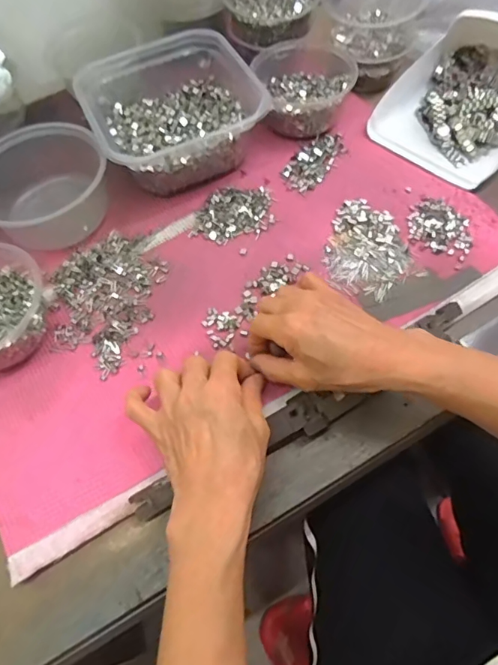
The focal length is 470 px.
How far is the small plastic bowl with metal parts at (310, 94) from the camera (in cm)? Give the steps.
Edge pixels: (250, 66), (357, 67)
True size ~ 12.4 cm
Size in pixels = sqrt((357 - 250)**2 + (67 - 66)**2) = 107 px
Distance = focal length * true size / size in pixels = 470 * 12.4 / 107 = 54.5 cm
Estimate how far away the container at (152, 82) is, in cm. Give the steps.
Edge pixels: (101, 149), (264, 85)
True size ~ 19.1 cm
Size in pixels = sqrt((264 - 101)**2 + (149 - 85)**2) = 175 px
Distance = focal length * true size / size in pixels = 470 * 19.1 / 175 = 51.3 cm
